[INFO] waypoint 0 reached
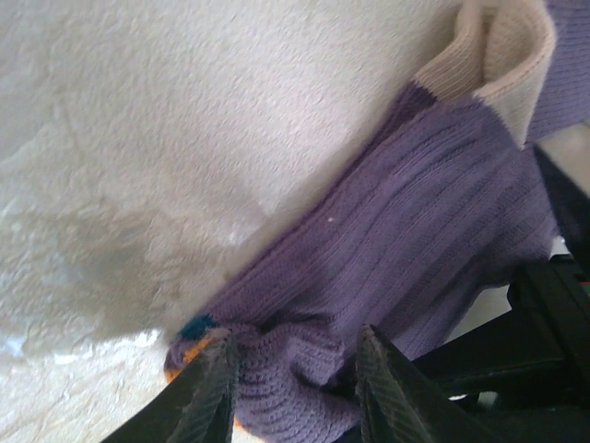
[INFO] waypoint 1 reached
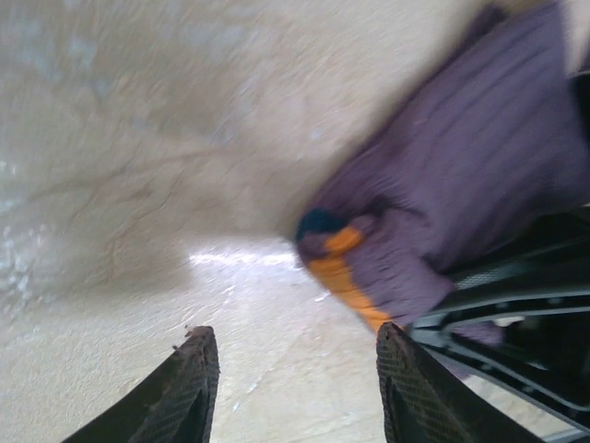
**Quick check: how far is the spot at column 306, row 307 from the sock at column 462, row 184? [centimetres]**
About 7.4 cm, straight-line.

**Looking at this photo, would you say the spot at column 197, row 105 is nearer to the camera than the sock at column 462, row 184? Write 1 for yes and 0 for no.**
1

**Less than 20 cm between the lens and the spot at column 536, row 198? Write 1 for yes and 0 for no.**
1

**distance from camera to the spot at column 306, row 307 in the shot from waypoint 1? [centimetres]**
The camera is 13.7 cm from the spot at column 306, row 307 in the shot from waypoint 1.

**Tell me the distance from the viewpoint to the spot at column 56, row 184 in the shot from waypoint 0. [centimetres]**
The depth is 8.2 cm.

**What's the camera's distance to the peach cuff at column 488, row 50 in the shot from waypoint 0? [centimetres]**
Maybe 10.8 cm.

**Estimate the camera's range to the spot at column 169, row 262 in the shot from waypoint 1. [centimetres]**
Its depth is about 11.0 cm.

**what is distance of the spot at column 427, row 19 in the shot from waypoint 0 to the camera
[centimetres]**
10.3 cm.

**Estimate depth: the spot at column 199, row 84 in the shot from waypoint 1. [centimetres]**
Roughly 9.6 cm from the viewpoint.

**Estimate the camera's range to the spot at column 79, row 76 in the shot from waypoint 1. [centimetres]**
Depth: 8.5 cm.

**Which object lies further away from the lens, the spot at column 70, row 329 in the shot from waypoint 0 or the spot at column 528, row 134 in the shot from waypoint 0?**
The spot at column 528, row 134 in the shot from waypoint 0.

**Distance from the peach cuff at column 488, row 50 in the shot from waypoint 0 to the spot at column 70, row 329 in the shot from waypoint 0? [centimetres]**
About 14.3 cm apart.

